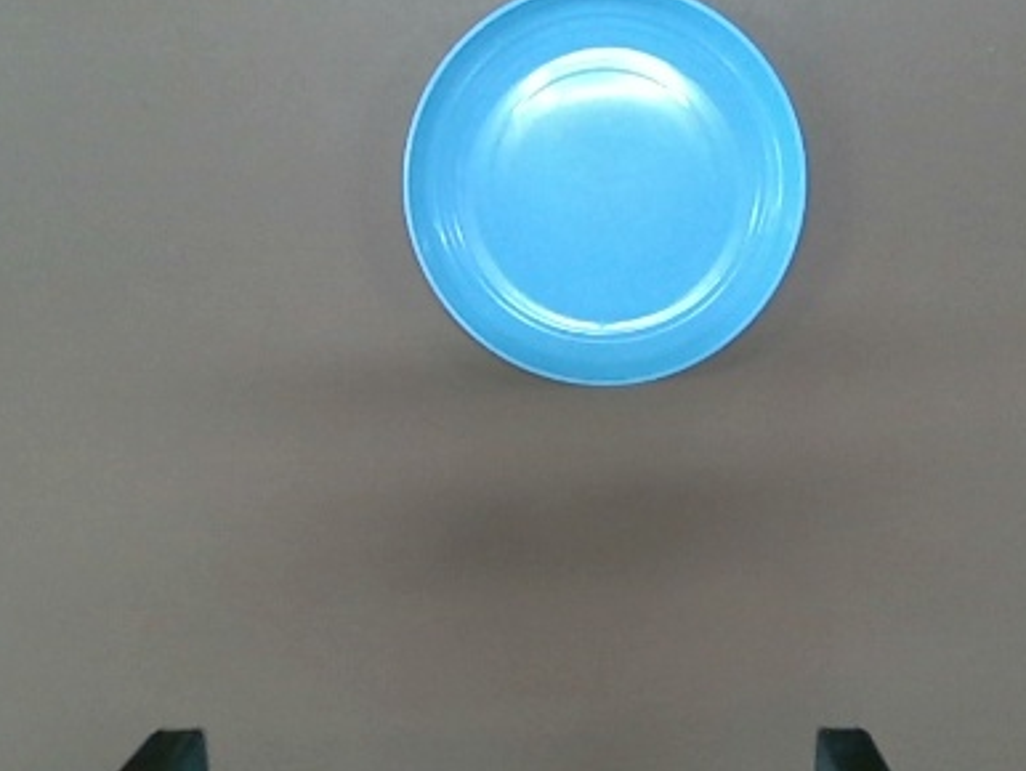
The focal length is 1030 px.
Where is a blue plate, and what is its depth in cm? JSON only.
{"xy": [604, 150], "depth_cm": 52.0}
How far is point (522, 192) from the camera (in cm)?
52.4
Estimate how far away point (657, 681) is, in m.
0.590
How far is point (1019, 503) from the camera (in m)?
0.564
